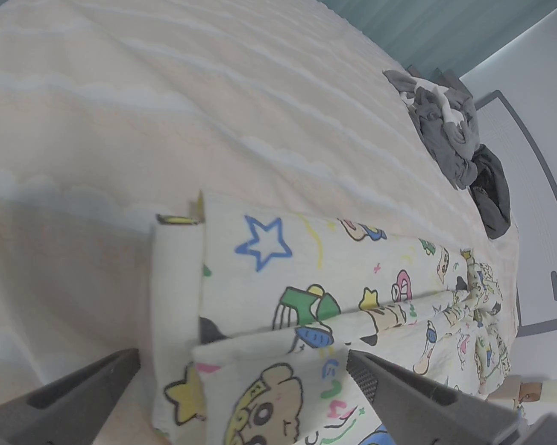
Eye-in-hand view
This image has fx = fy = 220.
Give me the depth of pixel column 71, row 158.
~3.1 inches
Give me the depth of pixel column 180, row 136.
~4.7 inches
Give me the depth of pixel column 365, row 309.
~5.1 inches
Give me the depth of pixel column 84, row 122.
~3.5 inches
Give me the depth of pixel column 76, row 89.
~3.6 inches
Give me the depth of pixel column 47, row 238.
~2.4 inches
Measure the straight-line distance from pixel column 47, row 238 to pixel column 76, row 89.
~4.0 inches
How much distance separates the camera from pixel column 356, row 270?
~5.0 inches
